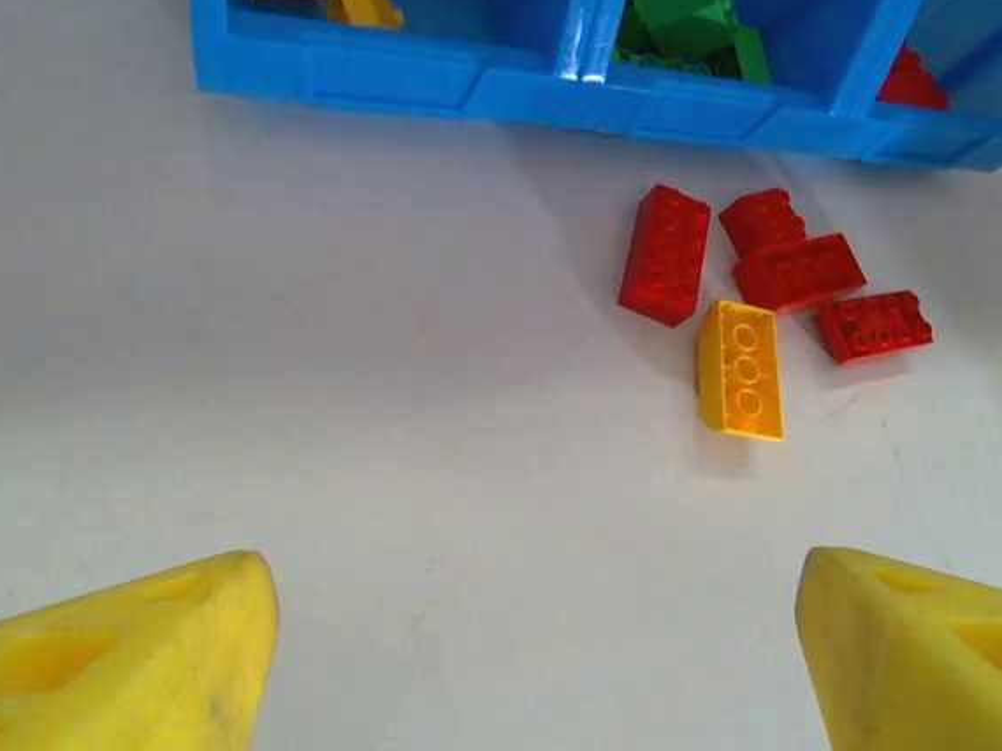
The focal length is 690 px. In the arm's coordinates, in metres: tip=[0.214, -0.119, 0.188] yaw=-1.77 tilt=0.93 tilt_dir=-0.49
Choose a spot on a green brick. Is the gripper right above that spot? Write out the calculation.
Green brick: pixel (689, 4)
Where the gripper would land: (361, 622)
Error right in the image ≈ 0.136 m
Error up in the image ≈ 0.297 m
Image right, in the arm's axes = (cos(yaw), sin(yaw)) = (cos(-1.77), sin(-1.77)) = (-0.198, -0.980)
Image up, in the arm's axes = (-sin(yaw), cos(yaw)) = (0.980, -0.198)
Move = error right × image right + error up × image up = 0.136 × (-0.198, -0.980) + 0.297 × (0.980, -0.198) = (0.264, -0.192) m
New position = tip + move = (0.214, -0.119) + (0.264, -0.192) = (0.478, -0.311) m
Length of the move = √(0.264² + (-0.192)²) = 0.326 m
Lined up (within 0.02 m)? 0.326 ≥ 0.02, so no
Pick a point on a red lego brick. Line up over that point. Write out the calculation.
Red lego brick: pixel (670, 231)
Where the gripper would land: (361, 622)
Error right in the image ≈ 0.127 m
Error up in the image ≈ 0.171 m
Image right, in the arm's axes = (cos(yaw), sin(yaw)) = (cos(-1.77), sin(-1.77)) = (-0.198, -0.980)
Image up, in the arm's axes = (-sin(yaw), cos(yaw)) = (0.980, -0.198)
Move = error right × image right + error up × image up = 0.127 × (-0.198, -0.980) + 0.171 × (0.980, -0.198) = (0.142, -0.158) m
New position = tip + move = (0.214, -0.119) + (0.142, -0.158) = (0.356, -0.277) m
Length of the move = √(0.142² + (-0.158)²) = 0.212 m
Lined up to begin with (within 0.02 m)? 0.212 ≥ 0.02, so no
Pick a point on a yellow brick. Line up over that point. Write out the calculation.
Yellow brick: pixel (737, 354)
Where the gripper would land: (361, 622)
Error right in the image ≈ 0.157 m
Error up in the image ≈ 0.114 m
Image right, in the arm's axes = (cos(yaw), sin(yaw)) = (cos(-1.77), sin(-1.77)) = (-0.198, -0.980)
Image up, in the arm's axes = (-sin(yaw), cos(yaw)) = (0.980, -0.198)
Move = error right × image right + error up × image up = 0.157 × (-0.198, -0.980) + 0.114 × (0.980, -0.198) = (0.081, -0.176) m
New position = tip + move = (0.214, -0.119) + (0.081, -0.176) = (0.295, -0.295) m
Length of the move = √(0.081² + (-0.176)²) = 0.194 m
Lined up to begin with (within 0.02 m)? 0.194 ≥ 0.02, so no
